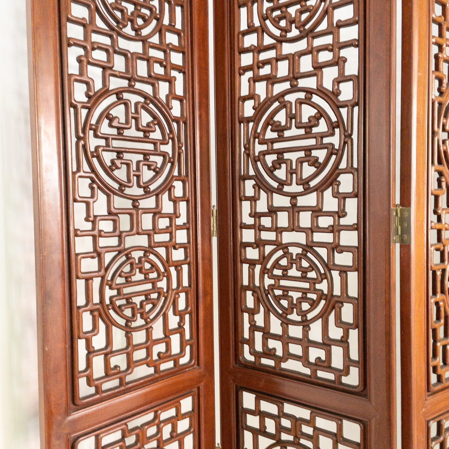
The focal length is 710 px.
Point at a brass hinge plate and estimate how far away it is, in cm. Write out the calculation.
Pixel: (401, 225)
Edges: (400, 205), (402, 244)
Apparent span = √((402 − 400)² + (244 − 205)²) = 39 px
Real span ≈ 6.2 cm
Distance from the camera = focal length × real span / apparent span = 710 × 6.2 / 39 = 112.9 cm
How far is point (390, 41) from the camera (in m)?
1.134
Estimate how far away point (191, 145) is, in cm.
131.4
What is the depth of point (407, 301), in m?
1.144
